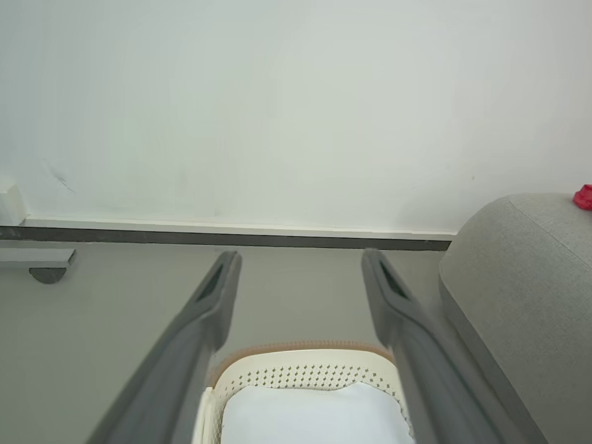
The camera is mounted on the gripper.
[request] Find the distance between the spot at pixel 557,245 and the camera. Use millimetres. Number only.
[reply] 462
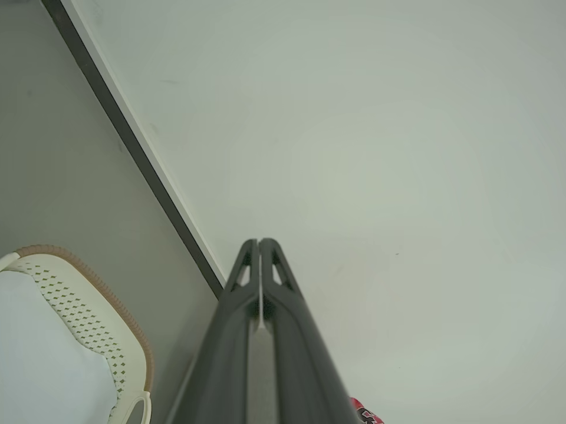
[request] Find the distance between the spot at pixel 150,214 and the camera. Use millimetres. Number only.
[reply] 747
